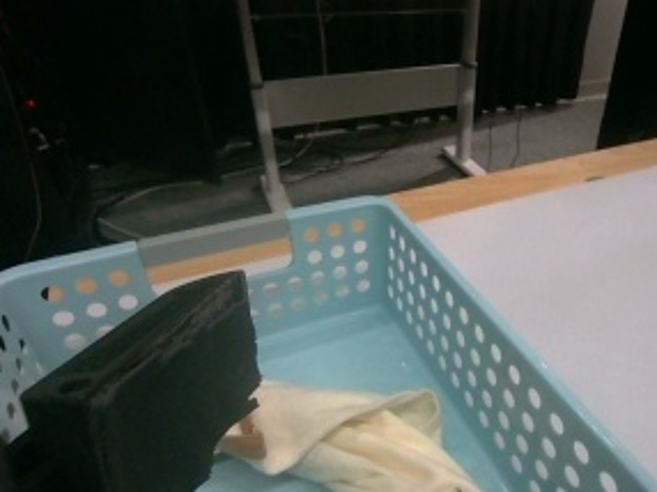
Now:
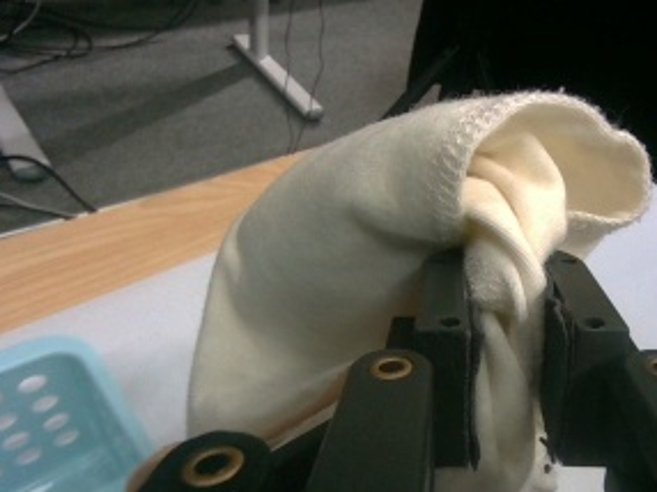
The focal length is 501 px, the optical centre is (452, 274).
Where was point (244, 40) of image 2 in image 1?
[452, 149]
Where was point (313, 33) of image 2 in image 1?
[508, 141]
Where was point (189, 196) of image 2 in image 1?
[430, 191]
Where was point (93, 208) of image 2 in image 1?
hidden
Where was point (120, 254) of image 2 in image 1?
hidden
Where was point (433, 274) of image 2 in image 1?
moved
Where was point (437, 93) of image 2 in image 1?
hidden
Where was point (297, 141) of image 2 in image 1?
hidden
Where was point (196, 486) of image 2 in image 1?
on the gripper
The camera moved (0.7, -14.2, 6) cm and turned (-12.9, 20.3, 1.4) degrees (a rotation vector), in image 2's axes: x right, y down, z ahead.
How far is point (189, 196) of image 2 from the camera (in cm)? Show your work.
Same point in image 1: (430, 191)
Lens distortion: small
With the camera's turn undone = (430, 191) rotated by (12.9, -20.3, -1.4) degrees = (228, 57)
Shift in y = 57 - 196 = -139 px
Pixels from centre = 57 - 274 = -217 px
Depth = (focal length · move down - pixels from centre · move ahead) / shift = (501 · (-14.2) - (-217) · 6) / (-139) = (-7114.2 - (-1302)) / (-139) = -5812.2 / (-139) = 41.8 cm
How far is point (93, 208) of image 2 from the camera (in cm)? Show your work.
Same point in image 1: hidden, so can't triangulate
Depth ≈ 117.0 cm
